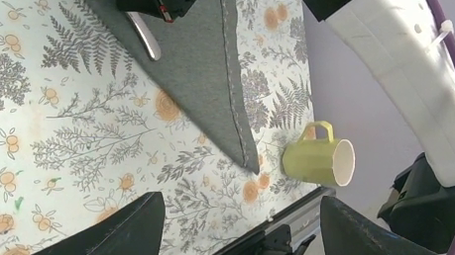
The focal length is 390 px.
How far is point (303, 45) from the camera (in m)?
0.768
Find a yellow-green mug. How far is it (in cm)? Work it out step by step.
Pixel: (314, 161)
Opposite edges: (287, 146), (354, 158)
Apparent size = √((354 − 287)² + (158 − 146)²) = 68 px
True size ≈ 11.9 cm
Distance from the camera = focal length × true size ÷ apparent size = 390 × 11.9 ÷ 68 = 68.2 cm
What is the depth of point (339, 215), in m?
0.120
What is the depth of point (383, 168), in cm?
79.5
